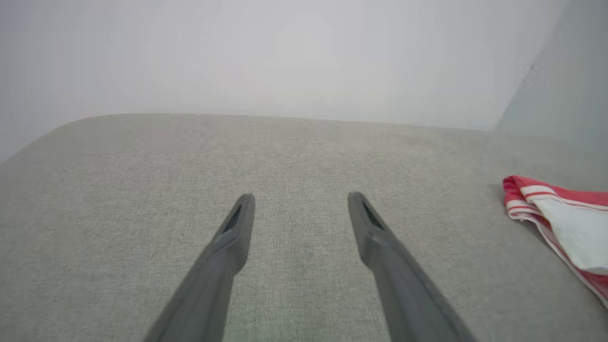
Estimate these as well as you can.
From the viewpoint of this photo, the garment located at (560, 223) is 20.7 centimetres away.
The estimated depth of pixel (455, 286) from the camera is 17.7 centimetres.
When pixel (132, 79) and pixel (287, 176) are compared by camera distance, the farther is pixel (132, 79).
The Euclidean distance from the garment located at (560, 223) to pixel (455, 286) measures 13.3 centimetres.
